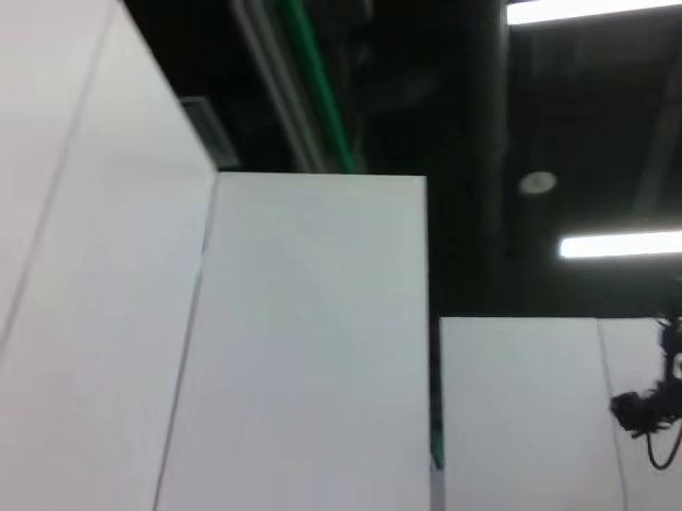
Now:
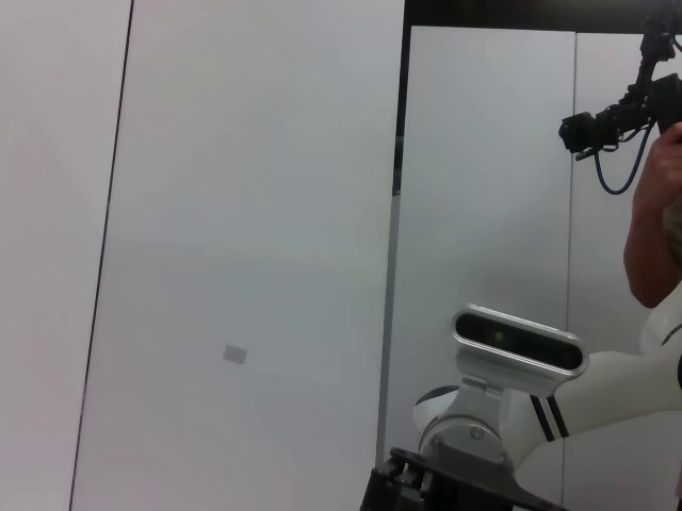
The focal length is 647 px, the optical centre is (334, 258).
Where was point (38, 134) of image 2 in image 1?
[92, 463]
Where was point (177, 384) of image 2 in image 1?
out of view
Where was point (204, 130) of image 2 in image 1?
[244, 443]
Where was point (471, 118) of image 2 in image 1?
[506, 403]
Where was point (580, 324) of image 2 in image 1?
out of view
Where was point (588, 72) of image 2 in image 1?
[615, 356]
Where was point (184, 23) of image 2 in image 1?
[231, 345]
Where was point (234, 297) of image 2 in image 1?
out of view
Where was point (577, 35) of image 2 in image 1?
[598, 321]
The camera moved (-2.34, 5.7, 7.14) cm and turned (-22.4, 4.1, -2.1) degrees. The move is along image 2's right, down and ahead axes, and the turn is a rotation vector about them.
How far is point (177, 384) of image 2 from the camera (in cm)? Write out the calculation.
Same point in image 1: out of view, so can't triangulate
Estimated depth: about 82.0 cm
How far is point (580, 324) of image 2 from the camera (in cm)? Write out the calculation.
Same point in image 1: out of view, so can't triangulate
Estimated depth: about 129.4 cm
